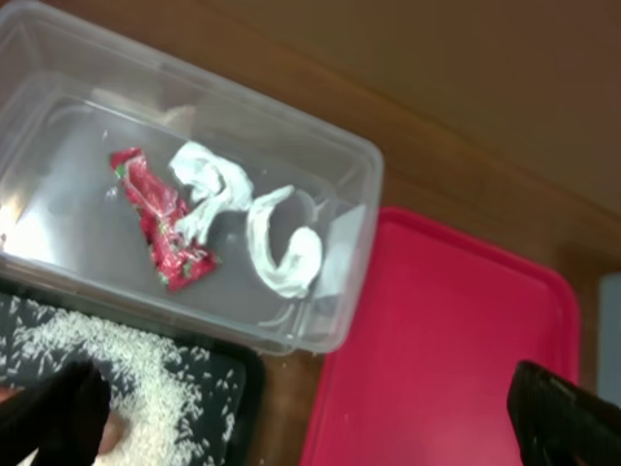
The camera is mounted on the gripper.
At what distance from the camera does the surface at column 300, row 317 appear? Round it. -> 0.40 m or so.
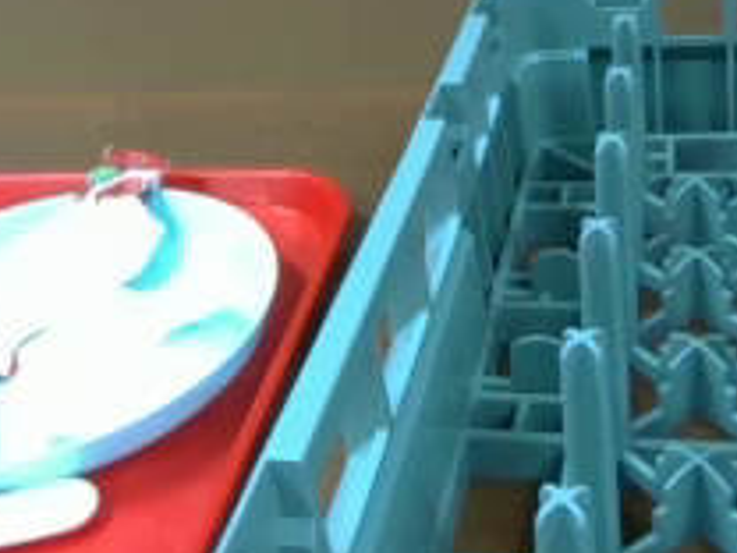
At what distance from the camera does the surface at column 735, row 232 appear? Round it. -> 0.46 m or so.
